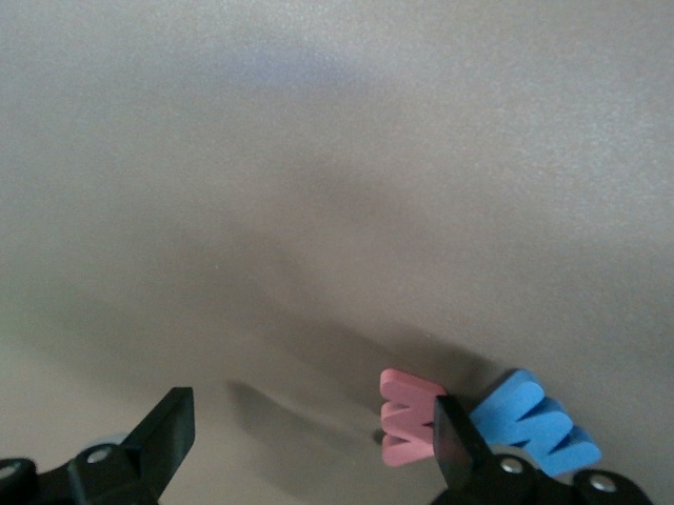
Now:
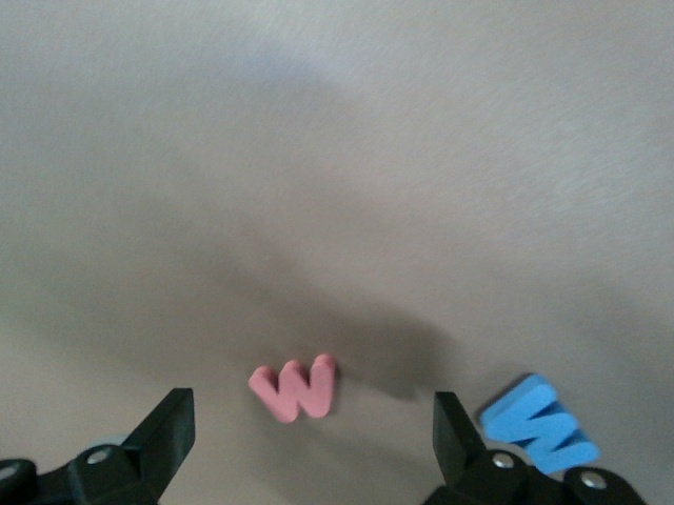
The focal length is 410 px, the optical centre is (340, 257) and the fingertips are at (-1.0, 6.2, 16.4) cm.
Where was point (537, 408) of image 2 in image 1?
[527, 408]
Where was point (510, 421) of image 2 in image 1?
[499, 422]
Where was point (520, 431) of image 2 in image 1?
[511, 433]
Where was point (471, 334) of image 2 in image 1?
[461, 336]
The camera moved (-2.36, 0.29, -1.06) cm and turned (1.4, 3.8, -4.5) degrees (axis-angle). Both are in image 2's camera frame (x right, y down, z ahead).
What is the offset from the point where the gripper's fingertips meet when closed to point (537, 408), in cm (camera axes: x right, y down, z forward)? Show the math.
In image 1: (527, 408)
Lens distortion: small
With the camera's turn undone = (527, 408) rotated by (-1.4, -3.8, 4.5) degrees = (484, 428)
Parallax in x = 484 - 537 = -53 px
Pixels from centre = 484 - 340 = 144 px
Depth = (focal length × move right - pixels from centre × move ahead) / parallax = (410 × (-2.36) - 144 × (-1.06)) / (-53) = (-967.6 - (-152.64)) / (-53) = -814.96 / (-53) = 15.4 cm
Right of the camera ≈ 7.5 cm
Down from the camera ≈ 5.8 cm
From the fingertips = (right, down, depth) - fingertips = (7.5, 5.8, 15.4) - (-1.0, 6.2, 16.4) = (8.5, -0.4, -1.0) cm
Would closing now pinch that exact spot? no
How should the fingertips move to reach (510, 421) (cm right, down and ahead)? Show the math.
In image 1: (499, 422)
Lens distortion: small
With the camera's turn undone = (499, 422) rotated by (-1.4, -3.8, 4.5) degrees = (456, 441)
Parallax in x = 456 - 510 = -54 px
Pixels from centre = 456 - 340 = 116 px
Depth = (focal length × move right - pixels from centre × move ahead) / parallax = (410 × (-2.36) - 116 × (-1.06)) / (-54) = (-967.6 - (-122.96)) / (-54) = -844.64 / (-54) = 15.6 cm
Right of the camera = (x - centre x) × depth / focal length = (510 - 340) × 15.6 / 410 = 6.5 cm
Down from the camera = (y - centre y) × depth / focal length = (421 - 257) × 15.6 / 410 = 6.2 cm
From the fingertips = (right, down, depth) - fingertips = (6.5, 6.2, 15.6) - (-1.0, 6.2, 16.4) = (7.5, 0.0, -0.8) cm
Would closing now pinch that exact spot? no
